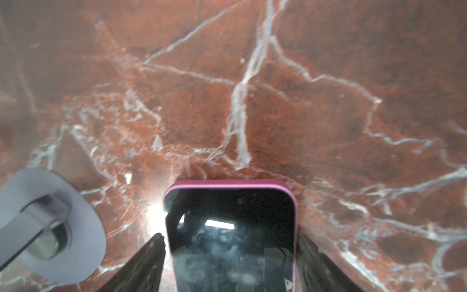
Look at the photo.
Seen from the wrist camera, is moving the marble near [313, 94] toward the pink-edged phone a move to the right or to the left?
left

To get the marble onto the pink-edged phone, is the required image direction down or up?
down

